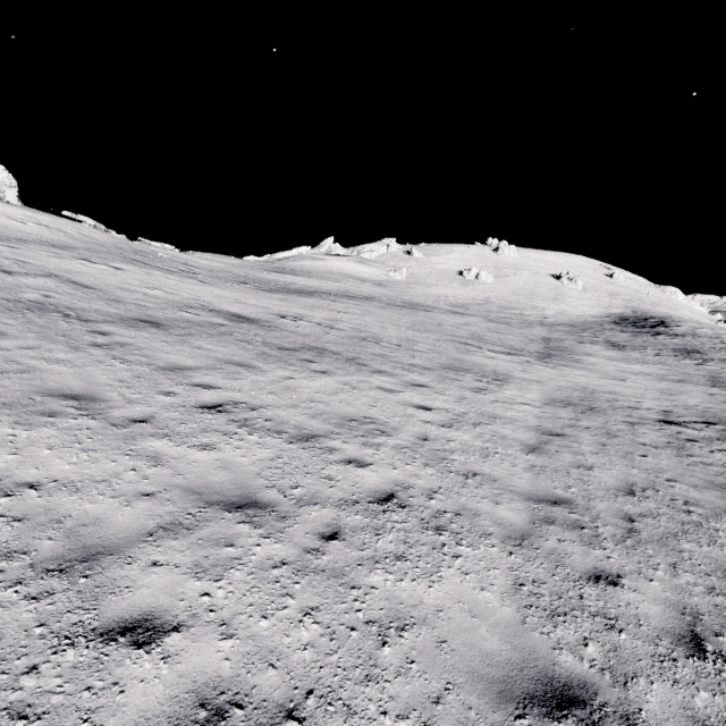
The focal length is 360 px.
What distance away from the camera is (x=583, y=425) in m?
11.9

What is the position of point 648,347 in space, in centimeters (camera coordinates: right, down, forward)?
(2901, -156, 3691)

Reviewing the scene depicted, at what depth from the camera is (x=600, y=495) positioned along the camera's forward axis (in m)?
7.64

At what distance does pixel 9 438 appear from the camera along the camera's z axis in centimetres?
533

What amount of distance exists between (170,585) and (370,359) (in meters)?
10.9

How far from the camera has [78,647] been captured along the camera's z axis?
3.06m

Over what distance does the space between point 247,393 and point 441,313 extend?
31485 millimetres

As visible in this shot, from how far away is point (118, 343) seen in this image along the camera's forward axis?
9789 mm

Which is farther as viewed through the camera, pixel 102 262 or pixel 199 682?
pixel 102 262

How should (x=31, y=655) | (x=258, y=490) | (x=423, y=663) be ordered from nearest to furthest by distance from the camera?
(x=31, y=655) → (x=423, y=663) → (x=258, y=490)

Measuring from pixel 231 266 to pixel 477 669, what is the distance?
4377 centimetres

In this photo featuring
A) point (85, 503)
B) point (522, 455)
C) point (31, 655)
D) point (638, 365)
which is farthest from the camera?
point (638, 365)

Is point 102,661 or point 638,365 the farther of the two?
point 638,365

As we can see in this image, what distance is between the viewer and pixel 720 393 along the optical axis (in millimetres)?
20469

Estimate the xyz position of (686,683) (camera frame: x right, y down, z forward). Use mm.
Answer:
(3436, 3400, 3852)

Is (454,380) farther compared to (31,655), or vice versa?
(454,380)

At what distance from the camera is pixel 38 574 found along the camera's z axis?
3.58 m

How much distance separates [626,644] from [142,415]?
7934 mm

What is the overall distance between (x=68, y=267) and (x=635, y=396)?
27.4 metres

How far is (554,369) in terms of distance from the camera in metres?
20.5

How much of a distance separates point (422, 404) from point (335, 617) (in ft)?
24.2

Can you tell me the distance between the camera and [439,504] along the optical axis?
245 inches

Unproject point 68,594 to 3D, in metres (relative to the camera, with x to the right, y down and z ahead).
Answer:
(-2.80, 2.21, 3.46)
